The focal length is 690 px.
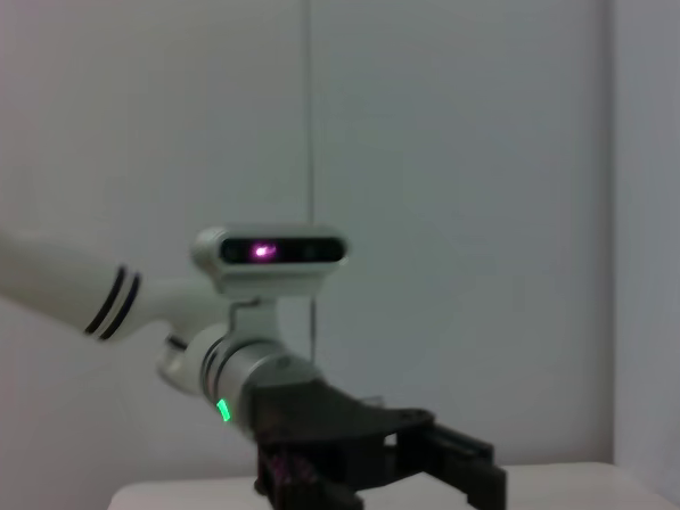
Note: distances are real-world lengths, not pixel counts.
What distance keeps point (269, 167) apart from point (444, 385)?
1.069 feet

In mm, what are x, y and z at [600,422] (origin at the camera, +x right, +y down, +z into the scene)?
(316, 204, 843)

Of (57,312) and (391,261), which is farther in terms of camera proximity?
(391,261)

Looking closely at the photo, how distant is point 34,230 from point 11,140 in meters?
0.095

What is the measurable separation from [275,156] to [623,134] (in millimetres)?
391

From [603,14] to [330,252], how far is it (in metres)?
0.534

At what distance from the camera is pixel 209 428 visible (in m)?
0.782

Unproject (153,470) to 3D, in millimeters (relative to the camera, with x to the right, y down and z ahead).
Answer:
(-210, 243, 778)

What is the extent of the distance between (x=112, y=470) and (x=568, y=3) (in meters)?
0.730

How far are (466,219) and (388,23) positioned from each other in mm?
234

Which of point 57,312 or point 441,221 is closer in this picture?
point 57,312

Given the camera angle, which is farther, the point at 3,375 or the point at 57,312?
the point at 3,375

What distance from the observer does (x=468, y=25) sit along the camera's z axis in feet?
2.530

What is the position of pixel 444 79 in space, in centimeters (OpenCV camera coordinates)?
(11.7, -19.6, 77.3)

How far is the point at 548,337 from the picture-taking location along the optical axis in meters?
0.824

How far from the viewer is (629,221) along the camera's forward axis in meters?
0.779

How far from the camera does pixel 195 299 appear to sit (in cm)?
46.8

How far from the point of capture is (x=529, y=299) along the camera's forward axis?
0.816m

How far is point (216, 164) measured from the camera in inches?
29.57

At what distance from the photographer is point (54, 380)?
2.470 feet

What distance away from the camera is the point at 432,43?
2.518 ft
